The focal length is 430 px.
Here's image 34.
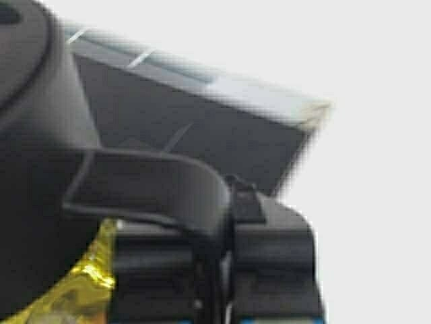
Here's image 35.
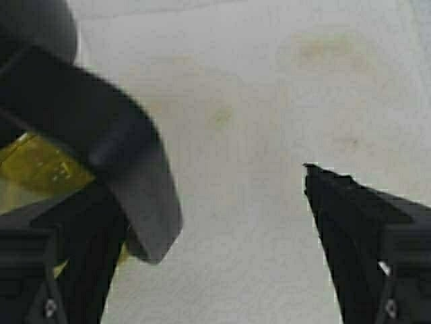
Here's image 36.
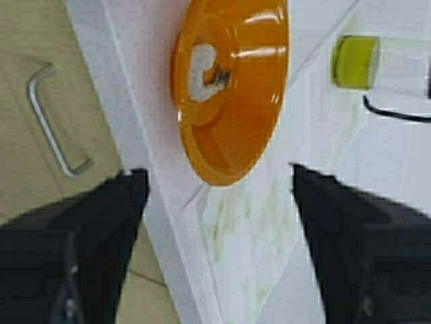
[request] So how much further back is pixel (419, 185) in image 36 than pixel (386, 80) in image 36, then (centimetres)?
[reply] Roughly 33.6 centimeters.
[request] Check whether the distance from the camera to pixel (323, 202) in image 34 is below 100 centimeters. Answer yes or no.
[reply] Yes.
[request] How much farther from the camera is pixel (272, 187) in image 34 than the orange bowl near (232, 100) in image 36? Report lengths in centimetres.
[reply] 18.7 centimeters.
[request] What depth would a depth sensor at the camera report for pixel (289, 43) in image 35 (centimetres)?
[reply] Roughly 26.6 centimeters.
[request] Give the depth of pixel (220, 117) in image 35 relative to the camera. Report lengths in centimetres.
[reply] Roughly 24.6 centimeters.
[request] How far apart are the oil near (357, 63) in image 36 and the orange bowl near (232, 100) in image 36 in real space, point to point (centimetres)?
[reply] Roughly 30.8 centimeters.
